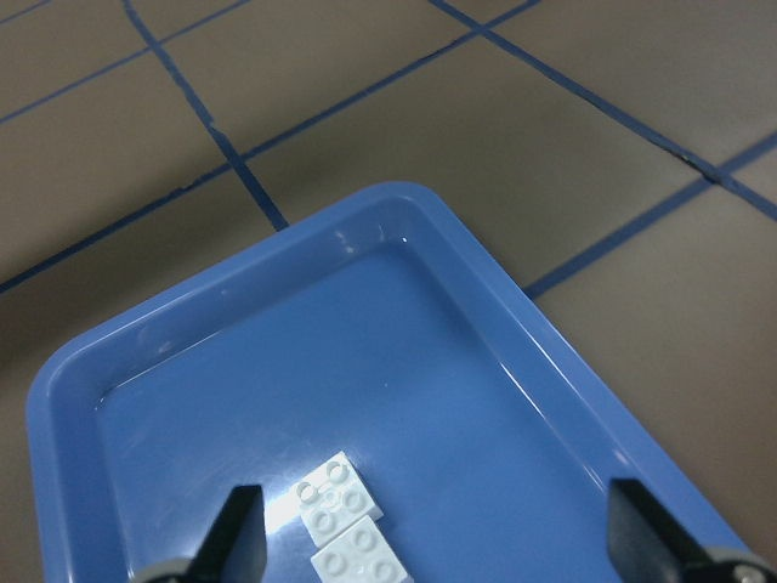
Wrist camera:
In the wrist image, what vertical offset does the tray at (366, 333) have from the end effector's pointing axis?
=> Up by 0.013 m.
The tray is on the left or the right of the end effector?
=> Left.
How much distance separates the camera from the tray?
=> About 0.336 m.
